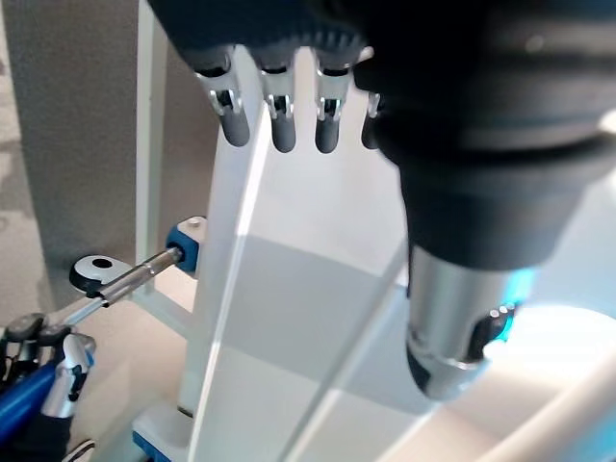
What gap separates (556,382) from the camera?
0.206m

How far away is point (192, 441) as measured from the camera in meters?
0.377

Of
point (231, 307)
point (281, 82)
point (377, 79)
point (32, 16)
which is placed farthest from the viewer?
point (32, 16)

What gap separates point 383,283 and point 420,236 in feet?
0.432

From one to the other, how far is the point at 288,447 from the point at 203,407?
11.1cm

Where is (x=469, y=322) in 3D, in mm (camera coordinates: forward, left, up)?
(75, -39, -19)

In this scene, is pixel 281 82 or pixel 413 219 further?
pixel 281 82

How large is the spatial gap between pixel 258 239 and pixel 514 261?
189 mm

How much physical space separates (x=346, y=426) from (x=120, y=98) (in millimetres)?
630

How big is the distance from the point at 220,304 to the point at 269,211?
108 mm

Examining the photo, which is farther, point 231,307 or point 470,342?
point 231,307

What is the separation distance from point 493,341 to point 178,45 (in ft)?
0.368

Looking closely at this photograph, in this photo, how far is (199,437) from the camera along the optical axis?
374 millimetres

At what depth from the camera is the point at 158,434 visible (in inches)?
17.07

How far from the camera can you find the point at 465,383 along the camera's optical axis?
9.2 centimetres

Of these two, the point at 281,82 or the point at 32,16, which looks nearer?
the point at 281,82

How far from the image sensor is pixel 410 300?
85 mm

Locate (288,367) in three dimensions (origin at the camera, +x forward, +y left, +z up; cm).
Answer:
(26.1, 2.3, -10.4)

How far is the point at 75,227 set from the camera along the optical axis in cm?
57.3

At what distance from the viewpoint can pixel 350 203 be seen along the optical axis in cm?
18.9

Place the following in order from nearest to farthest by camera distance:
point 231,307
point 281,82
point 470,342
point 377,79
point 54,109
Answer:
point 377,79
point 470,342
point 281,82
point 231,307
point 54,109

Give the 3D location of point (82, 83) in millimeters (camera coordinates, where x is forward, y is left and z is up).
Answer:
(481, 373, 264)

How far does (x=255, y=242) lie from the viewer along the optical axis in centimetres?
23.3
